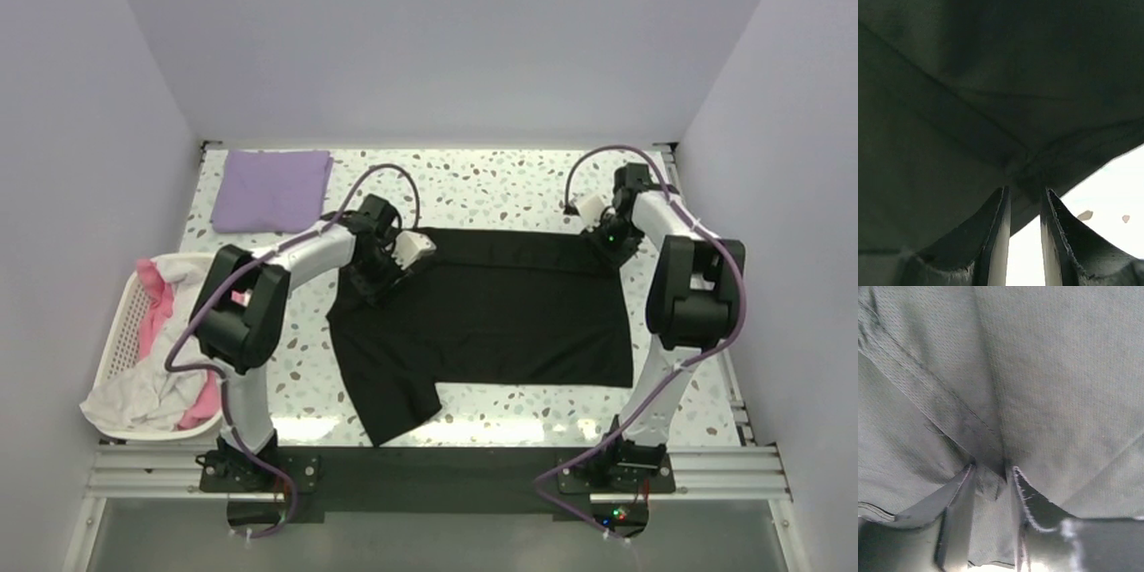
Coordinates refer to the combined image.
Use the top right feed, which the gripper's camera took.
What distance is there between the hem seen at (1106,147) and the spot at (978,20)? 0.077 m
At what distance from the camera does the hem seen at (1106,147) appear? 0.149 m
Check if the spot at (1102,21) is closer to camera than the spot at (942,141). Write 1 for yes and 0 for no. 1
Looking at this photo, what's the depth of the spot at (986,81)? 0.133 m
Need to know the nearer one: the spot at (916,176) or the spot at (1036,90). the spot at (1036,90)
